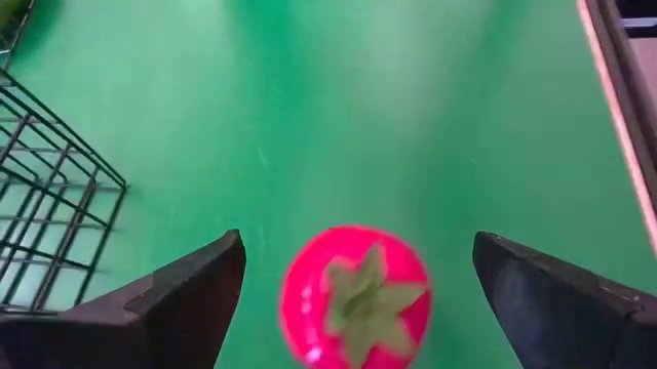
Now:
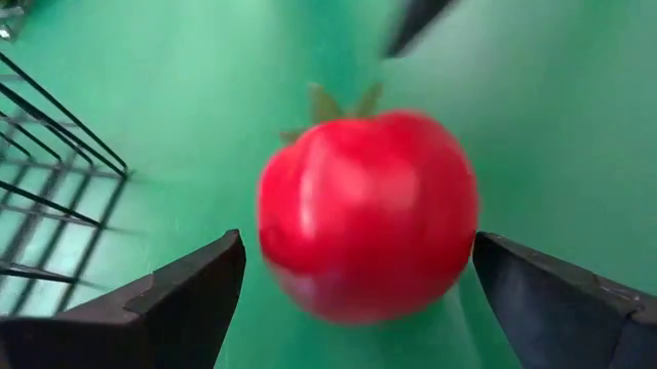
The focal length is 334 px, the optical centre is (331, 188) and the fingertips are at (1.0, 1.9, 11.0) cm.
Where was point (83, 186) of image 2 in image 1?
[89, 198]
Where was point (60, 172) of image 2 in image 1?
[67, 189]
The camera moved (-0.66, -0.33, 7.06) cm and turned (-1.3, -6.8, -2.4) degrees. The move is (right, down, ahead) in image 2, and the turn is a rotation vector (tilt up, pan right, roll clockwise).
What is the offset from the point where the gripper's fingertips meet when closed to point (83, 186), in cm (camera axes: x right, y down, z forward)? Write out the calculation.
In image 1: (89, 198)
Lens distortion: small
Without the rotation = (89, 198) rotated by (1.3, 6.8, 2.4) degrees = (145, 181)
Shift in x = 145 - 83 = 62 px
Pixels from centre = 145 - 331 = -186 px
Depth = (focal length * move right - pixels from centre * move ahead) / shift = (334 * (-0.66) - (-186) * 7.06) / 62 = (-220.44 - (-1313.16)) / 62 = 1092.72 / 62 = 17.6 cm
Right of the camera = (x - centre x) * depth / focal length = (83 - 331) * 17.6 / 334 = -13.1 cm
Down from the camera = (y - centre y) * depth / focal length = (186 - 188) * 17.6 / 334 = -0.1 cm
From the fingertips = (right, down, depth) - fingertips = (-13.1, -0.1, 17.6) - (1.0, 1.9, 11.0) = (-14.1, -2.0, 6.6) cm
Would the fingertips close on that exact spot? no
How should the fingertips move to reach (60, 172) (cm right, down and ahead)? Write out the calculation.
In image 1: (67, 189)
Lens distortion: small
Without the rotation = (67, 189) rotated by (1.3, 6.8, 2.4) degrees = (126, 172)
Shift in x = 126 - 60 = 66 px
Pixels from centre = 126 - 331 = -205 px
Depth = (focal length * move right - pixels from centre * move ahead) / shift = (334 * (-0.66) - (-205) * 7.06) / 66 = (-220.44 - (-1447.3)) / 66 = 1226.86 / 66 = 18.6 cm
Right of the camera: about -15.3 cm
Down from the camera: about -0.9 cm
From the fingertips = (right, down, depth) - fingertips = (-15.3, -0.9, 18.6) - (1.0, 1.9, 11.0) = (-16.3, -2.8, 7.6) cm
Would the fingertips close on that exact spot? no
